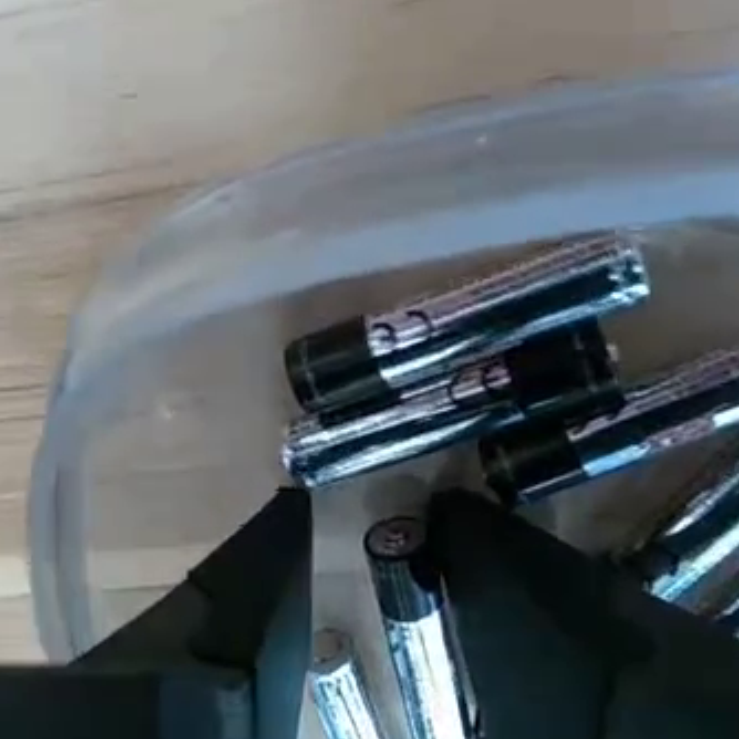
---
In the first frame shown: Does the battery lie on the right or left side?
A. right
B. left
A
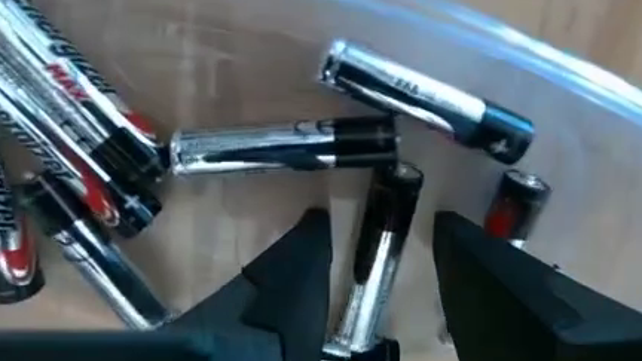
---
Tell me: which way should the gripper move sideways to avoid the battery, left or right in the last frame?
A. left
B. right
B
